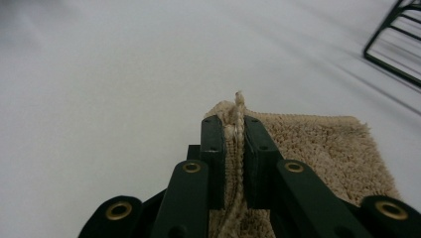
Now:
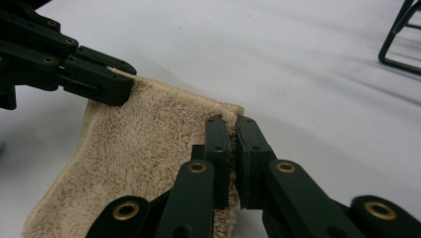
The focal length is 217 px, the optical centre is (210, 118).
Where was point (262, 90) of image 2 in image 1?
[261, 63]
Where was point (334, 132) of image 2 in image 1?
[316, 106]
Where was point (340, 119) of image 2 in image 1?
[323, 97]
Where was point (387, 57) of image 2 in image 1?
[369, 53]
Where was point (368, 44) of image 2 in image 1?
[356, 39]
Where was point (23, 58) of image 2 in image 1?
moved
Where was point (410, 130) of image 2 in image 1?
[375, 112]
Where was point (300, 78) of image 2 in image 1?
[295, 58]
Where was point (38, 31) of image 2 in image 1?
moved
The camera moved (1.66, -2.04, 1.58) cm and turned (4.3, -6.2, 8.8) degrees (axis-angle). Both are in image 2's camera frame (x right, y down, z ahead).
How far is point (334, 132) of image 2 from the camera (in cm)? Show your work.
In image 1: (316, 106)
Lens distortion: small
With the camera's turn undone = (316, 106) rotated by (-4.3, 6.2, -8.8) degrees = (344, 103)
Parallax in y = 103 - 132 = -29 px
Pixels from centre = 103 - 118 = -15 px
Depth = (focal length * move down - pixels from centre * move ahead) / parallax = (217 * (-2.04) - (-15) * 1.58) / (-29) = (-442.68 - (-23.7)) / (-29) = -418.98 / (-29) = 14.4 cm
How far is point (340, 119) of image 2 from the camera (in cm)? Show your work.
In image 1: (323, 97)
Lens distortion: small
With the camera's turn undone = (323, 97) rotated by (-4.3, 6.2, -8.8) degrees = (350, 93)
Parallax in y = 93 - 119 = -26 px
Pixels from centre = 93 - 118 = -25 px
Depth = (focal length * move down - pixels from centre * move ahead) / parallax = (217 * (-2.04) - (-25) * 1.58) / (-26) = (-442.68 - (-39.5)) / (-26) = -403.18 / (-26) = 15.5 cm
